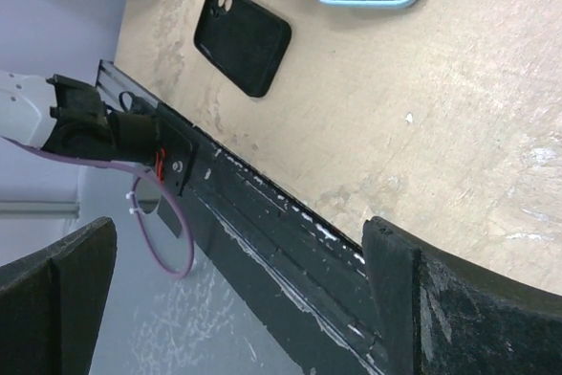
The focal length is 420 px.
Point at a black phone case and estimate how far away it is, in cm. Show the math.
Location: (243, 36)
Endpoints: (220, 70), (258, 5)
Size in the image = sqrt((258 - 220)**2 + (70 - 5)**2) = 75 px
Physical size ~ 7.8 cm
Depth = focal length * physical size / size in the image = 420 * 7.8 / 75 = 43.7 cm
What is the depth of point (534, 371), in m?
0.062
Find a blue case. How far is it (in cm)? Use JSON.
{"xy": [344, 3], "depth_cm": 30.6}
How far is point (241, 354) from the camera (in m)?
0.398
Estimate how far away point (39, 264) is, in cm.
9.8
